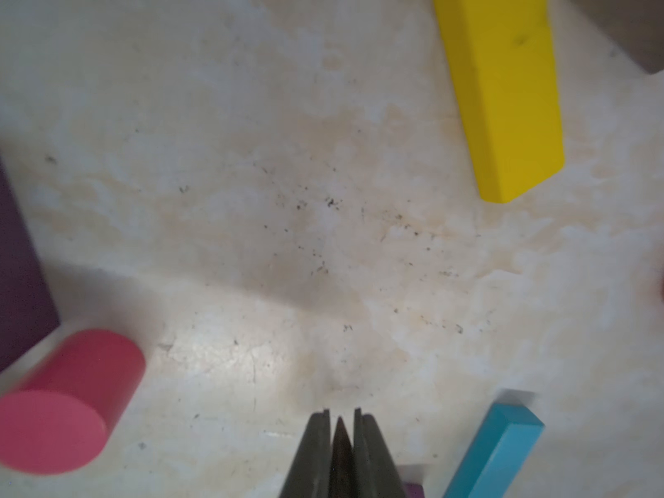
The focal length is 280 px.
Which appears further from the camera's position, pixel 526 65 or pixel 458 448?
pixel 458 448

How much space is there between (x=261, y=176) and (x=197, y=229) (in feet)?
0.093

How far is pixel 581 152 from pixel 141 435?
0.735 feet

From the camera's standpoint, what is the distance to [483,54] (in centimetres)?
8.9

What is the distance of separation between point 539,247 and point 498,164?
0.061 metres

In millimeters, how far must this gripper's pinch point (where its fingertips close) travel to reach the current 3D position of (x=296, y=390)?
39

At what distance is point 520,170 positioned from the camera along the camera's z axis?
0.103 m

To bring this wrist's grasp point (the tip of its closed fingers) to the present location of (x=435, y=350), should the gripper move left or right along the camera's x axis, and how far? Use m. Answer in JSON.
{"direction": "right", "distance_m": 0.052}

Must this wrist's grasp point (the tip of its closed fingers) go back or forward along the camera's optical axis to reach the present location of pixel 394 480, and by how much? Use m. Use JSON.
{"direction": "back", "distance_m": 0.031}

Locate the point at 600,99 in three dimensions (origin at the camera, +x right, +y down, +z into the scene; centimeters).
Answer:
(11.4, -6.0, 12.1)

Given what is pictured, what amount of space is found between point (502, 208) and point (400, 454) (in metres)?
0.137

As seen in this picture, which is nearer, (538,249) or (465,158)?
(465,158)

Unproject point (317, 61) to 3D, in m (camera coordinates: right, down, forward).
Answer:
(-0.004, -0.056, 0.093)

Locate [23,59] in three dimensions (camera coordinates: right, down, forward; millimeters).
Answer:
(-82, -47, 77)

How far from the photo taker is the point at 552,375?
0.167 meters

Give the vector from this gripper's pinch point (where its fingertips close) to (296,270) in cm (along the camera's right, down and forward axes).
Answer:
(-1.5, -4.7, 1.8)

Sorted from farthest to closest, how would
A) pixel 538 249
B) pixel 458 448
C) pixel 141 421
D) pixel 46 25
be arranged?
pixel 458 448 → pixel 538 249 → pixel 141 421 → pixel 46 25

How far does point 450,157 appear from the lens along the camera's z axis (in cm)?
11.2

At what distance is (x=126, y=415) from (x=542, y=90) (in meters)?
0.192

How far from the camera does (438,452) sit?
163 mm

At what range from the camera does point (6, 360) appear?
7.8 centimetres

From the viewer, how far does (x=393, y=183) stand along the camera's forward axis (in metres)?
0.110

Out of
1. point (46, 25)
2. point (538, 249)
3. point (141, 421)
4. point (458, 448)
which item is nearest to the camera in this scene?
point (46, 25)

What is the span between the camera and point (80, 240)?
0.299 ft

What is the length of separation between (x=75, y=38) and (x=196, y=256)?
63 mm

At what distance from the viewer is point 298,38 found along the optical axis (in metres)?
0.090
